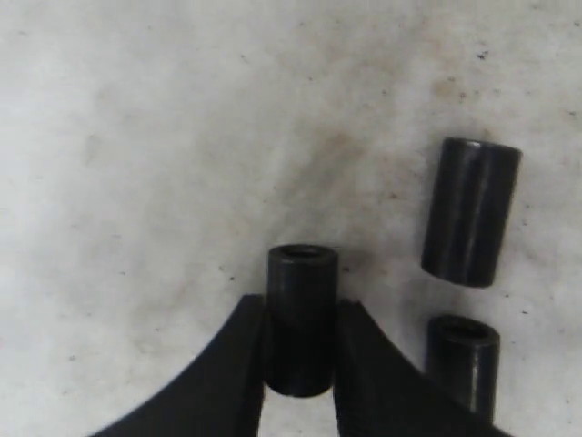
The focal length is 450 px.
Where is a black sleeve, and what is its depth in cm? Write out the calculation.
Pixel: (302, 291)
Opposite edges: (296, 396), (304, 244)
Size in the image = √((304 − 296)² + (396 − 244)²) = 152 px
Real size ≈ 3.6 cm
Distance = focal length × real size / size in the image = 450 × 3.6 / 152 = 10.7 cm
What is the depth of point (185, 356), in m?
0.133
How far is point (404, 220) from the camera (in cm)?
12.3
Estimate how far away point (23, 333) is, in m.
0.134
